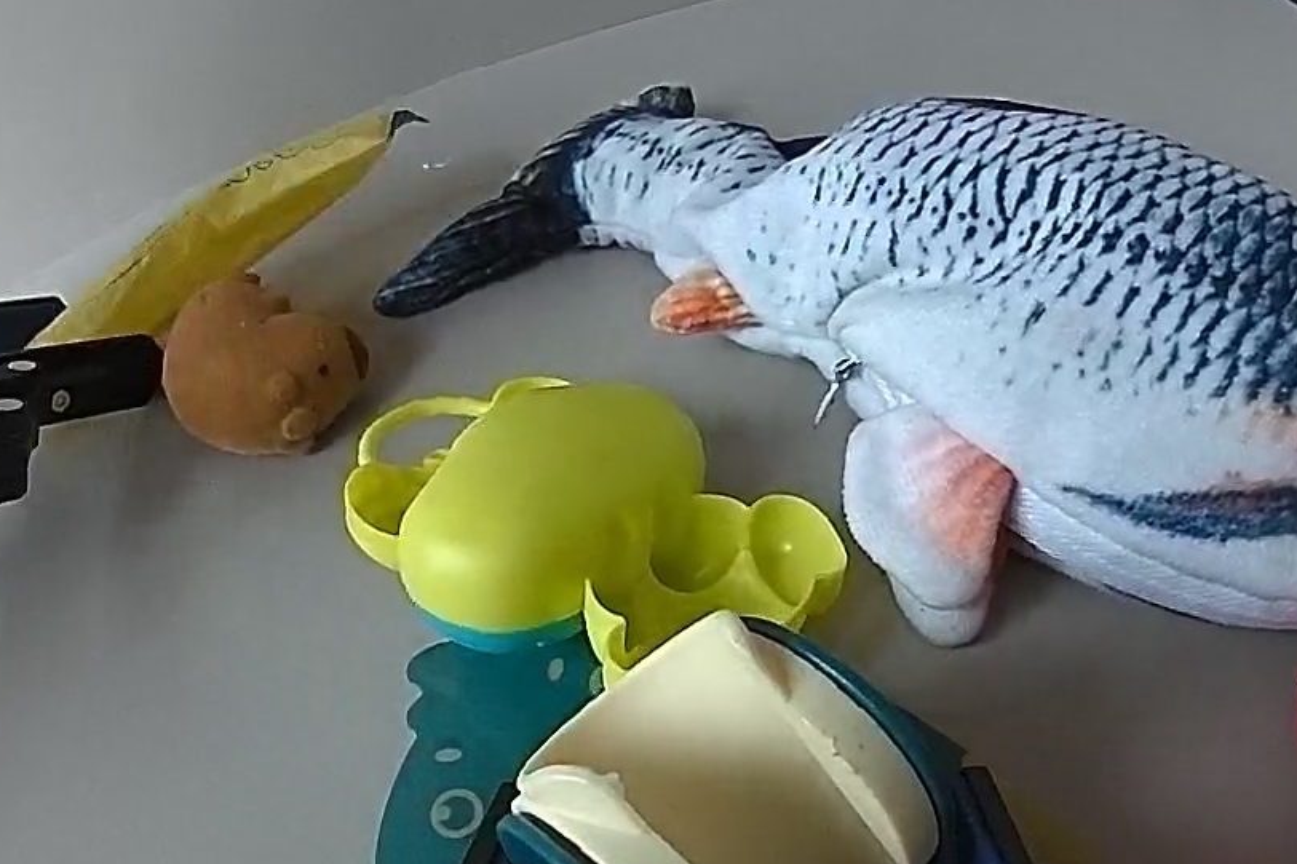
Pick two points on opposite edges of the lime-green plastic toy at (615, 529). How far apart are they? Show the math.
Real size ≈ 7.6 cm
Opposite edges: (351, 472), (841, 579)
Apparent size = √((841 - 351)² + (579 - 472)²) = 502 px
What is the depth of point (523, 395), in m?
0.147
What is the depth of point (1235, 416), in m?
0.117
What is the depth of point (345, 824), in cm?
13.8
